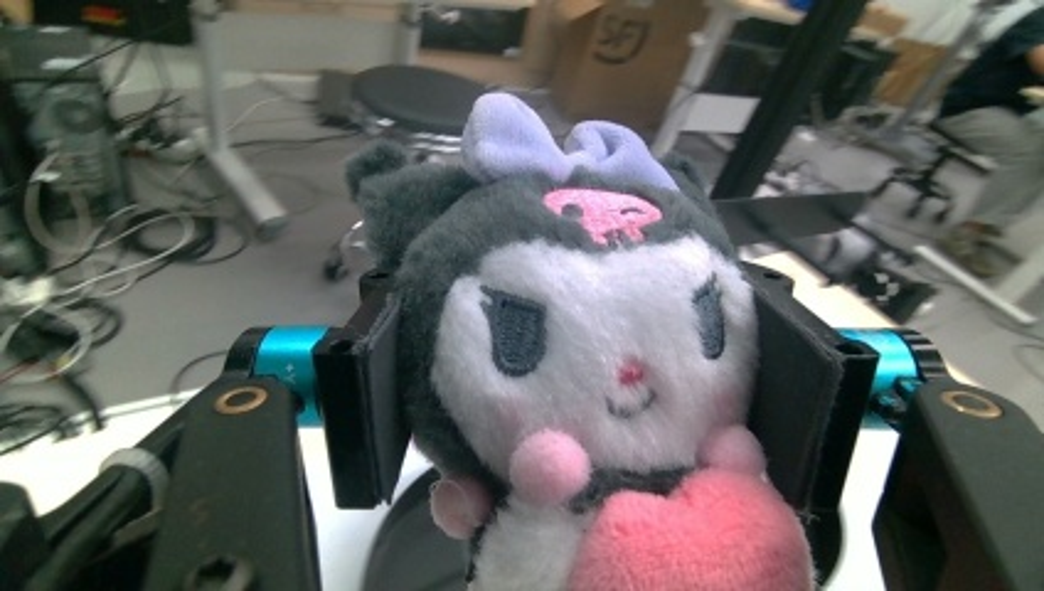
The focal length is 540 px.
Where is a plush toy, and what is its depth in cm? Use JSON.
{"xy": [577, 338], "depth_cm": 7.8}
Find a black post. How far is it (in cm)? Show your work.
Pixel: (816, 40)
Edges: (768, 87), (802, 107)
Size in pixels = √((802 − 768)² + (107 − 87)²) = 39 px
Physical size ≈ 9.2 cm
Distance from the camera = focal length × physical size / size in pixels = 540 × 9.2 / 39 = 127.4 cm
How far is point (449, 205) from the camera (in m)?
0.101
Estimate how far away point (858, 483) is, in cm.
37.8
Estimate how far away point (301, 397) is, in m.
0.081
